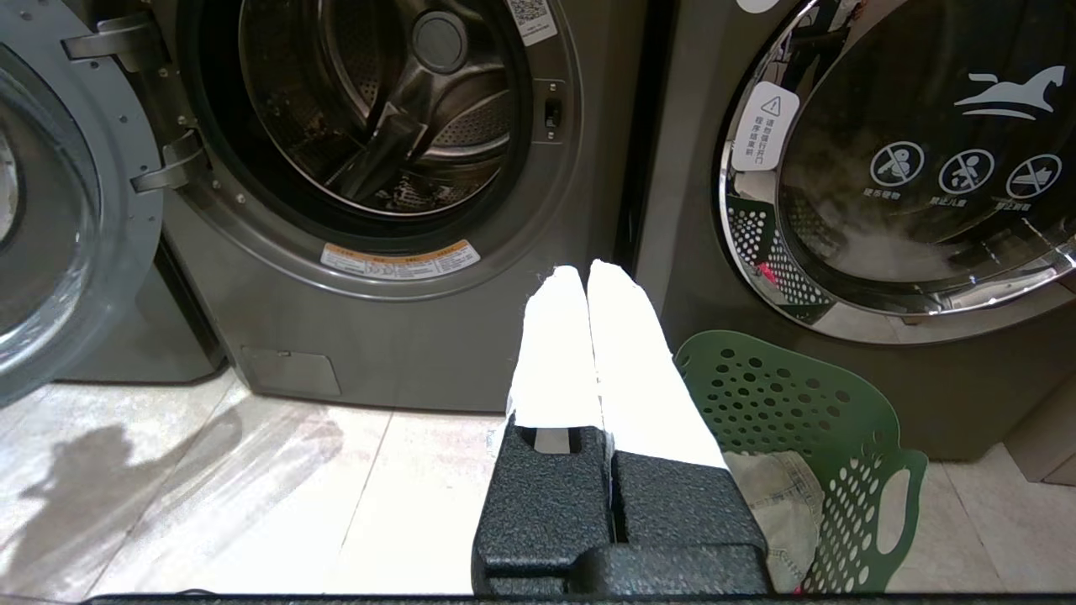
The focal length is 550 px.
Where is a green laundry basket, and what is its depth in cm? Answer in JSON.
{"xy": [778, 400], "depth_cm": 79.4}
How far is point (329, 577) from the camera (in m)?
0.820
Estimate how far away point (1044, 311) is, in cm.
71.6
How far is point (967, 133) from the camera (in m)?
0.600
